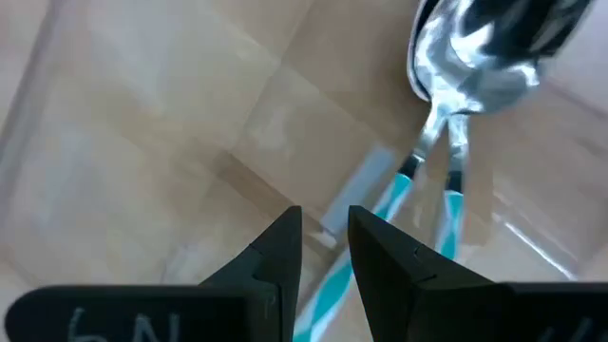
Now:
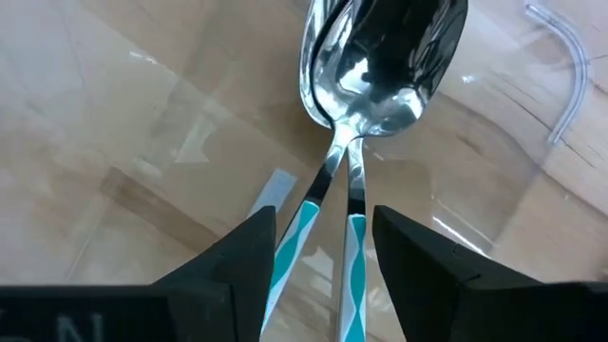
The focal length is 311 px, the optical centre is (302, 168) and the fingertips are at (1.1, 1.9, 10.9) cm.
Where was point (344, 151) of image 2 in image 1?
[442, 127]
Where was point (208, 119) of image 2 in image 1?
[300, 101]
